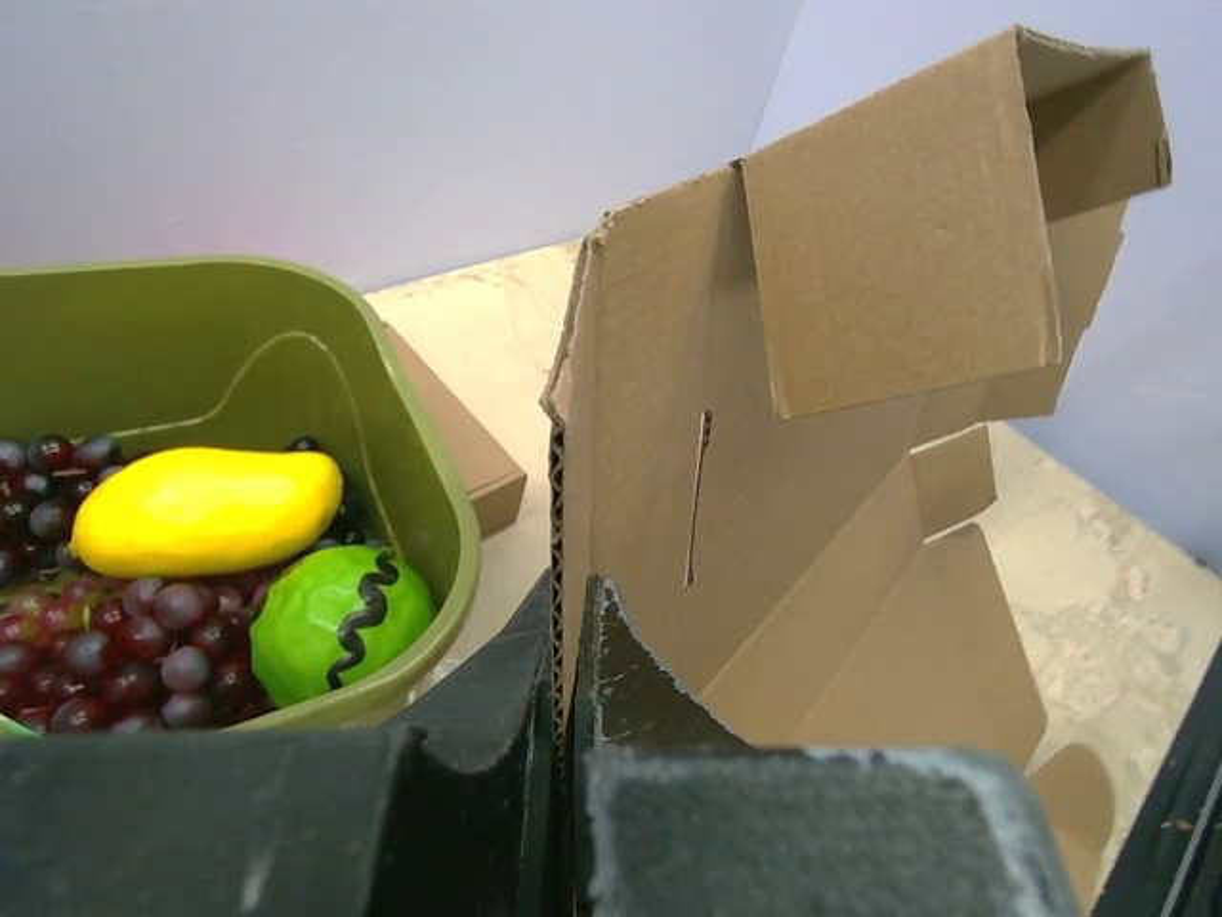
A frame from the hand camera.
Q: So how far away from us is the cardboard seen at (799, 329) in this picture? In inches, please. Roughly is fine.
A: 6 in.
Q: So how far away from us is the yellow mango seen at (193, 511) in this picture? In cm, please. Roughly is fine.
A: 35 cm.
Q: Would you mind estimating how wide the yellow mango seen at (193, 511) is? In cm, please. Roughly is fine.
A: 6 cm.
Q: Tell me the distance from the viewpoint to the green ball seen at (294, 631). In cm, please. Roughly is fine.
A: 31 cm.
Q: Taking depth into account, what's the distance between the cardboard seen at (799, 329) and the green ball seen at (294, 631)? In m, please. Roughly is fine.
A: 0.25 m.
